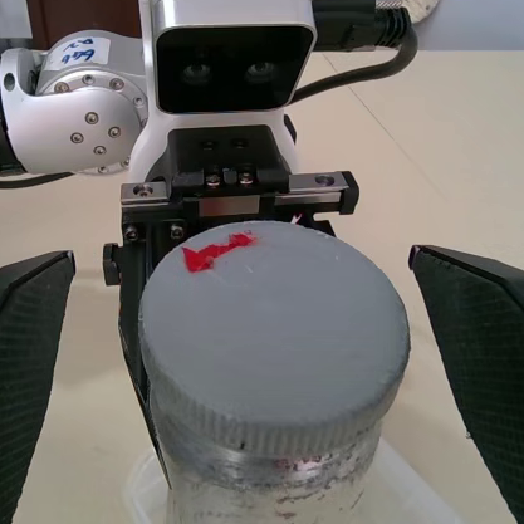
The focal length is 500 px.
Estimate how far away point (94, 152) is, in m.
0.228
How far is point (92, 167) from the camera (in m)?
0.238
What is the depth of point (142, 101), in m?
0.224
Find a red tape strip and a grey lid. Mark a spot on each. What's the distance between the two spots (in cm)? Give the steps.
Red tape strip: pixel (197, 260), depth ≈ 9.9 cm
Grey lid: pixel (277, 348), depth ≈ 8.3 cm
Gap across the image ≈ 1.9 cm
Depth gap = 9.9 − 8.3 = 1.6 cm
Straight-line distance = √(gap across the image² + depth gap²) = √(1.9² + 1.6²) = 2.5 cm
